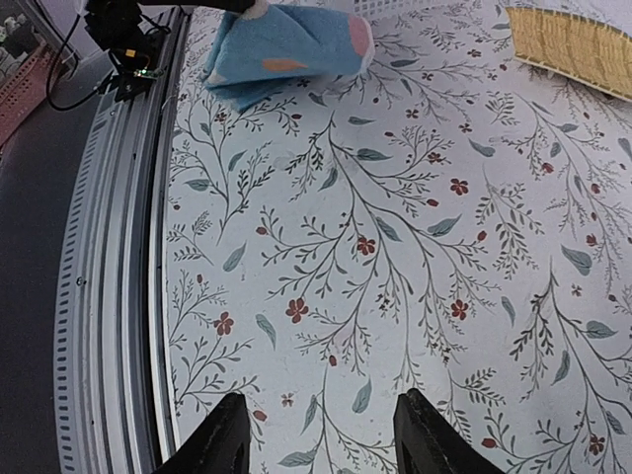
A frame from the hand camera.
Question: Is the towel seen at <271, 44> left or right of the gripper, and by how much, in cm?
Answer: 4.0 centimeters left

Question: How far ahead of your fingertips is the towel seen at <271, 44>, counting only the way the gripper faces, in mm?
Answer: 234 millimeters

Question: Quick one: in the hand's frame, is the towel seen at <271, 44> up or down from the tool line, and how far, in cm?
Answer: 12.5 centimeters up

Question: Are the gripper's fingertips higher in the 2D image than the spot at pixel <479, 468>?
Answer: yes

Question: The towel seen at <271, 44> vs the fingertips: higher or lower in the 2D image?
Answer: higher

